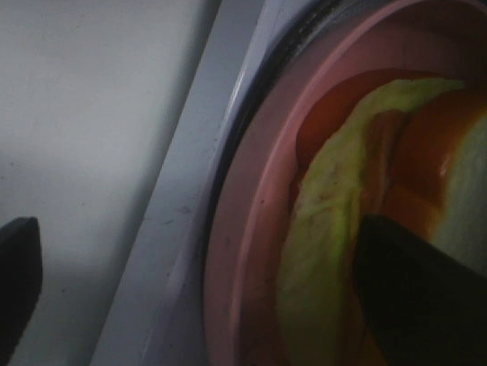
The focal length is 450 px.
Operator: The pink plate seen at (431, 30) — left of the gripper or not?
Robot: No
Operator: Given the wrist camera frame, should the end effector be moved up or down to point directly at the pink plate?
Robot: up
